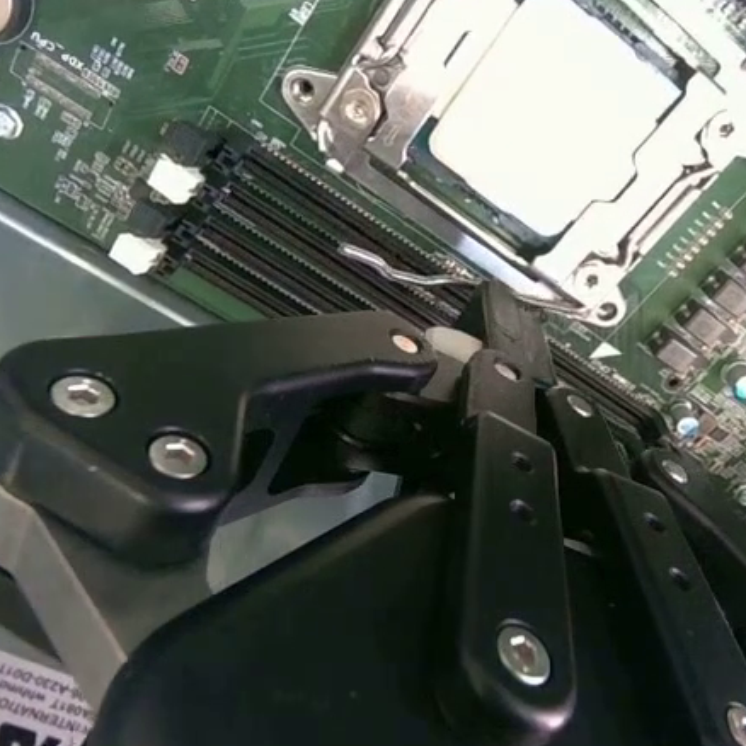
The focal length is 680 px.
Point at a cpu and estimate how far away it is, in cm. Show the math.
Pixel: (566, 108)
Opposite edges: (493, 205), (615, 34)
Size in pixels = sqrt((615 - 493)**2 + (205 - 34)**2) = 210 px
Actual size ~ 4.4 cm
Distance = focal length * actual size / size in pixels = 680 * 4.4 / 210 = 14.2 cm
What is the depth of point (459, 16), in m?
0.14
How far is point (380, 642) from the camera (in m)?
0.07
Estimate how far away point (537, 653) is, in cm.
6.6
